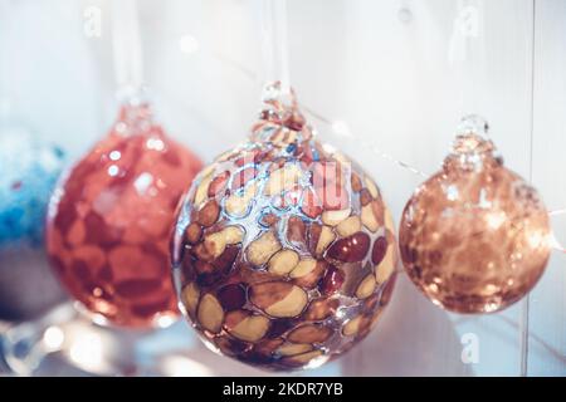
Query: Report the depth value at the red glass bauble at 122,220. [inches]
Result: 17.1 inches
Query: Work out how far the ornament top knob at 281,118 is from the camera's viewpoint. [inches]
Result: 16.4 inches
Query: Estimate depth: the transparent glass ornament neck at 472,146. [inches]
Result: 16.0 inches
Query: Tell me how far into the scene the copper glass bauble at 282,248 sits, measured from the camera. [inches]
Result: 15.0 inches
Query: Depth of the spot at pixel 532,48 from the viewer? [inches]
Result: 18.3 inches
Query: Does the spot at pixel 118,260 lie farther from the camera than the spot at pixel 89,87?
Result: No
Query: Tell me the distance from the camera to the spot at pixel 432,222. [inches]
Result: 15.7 inches
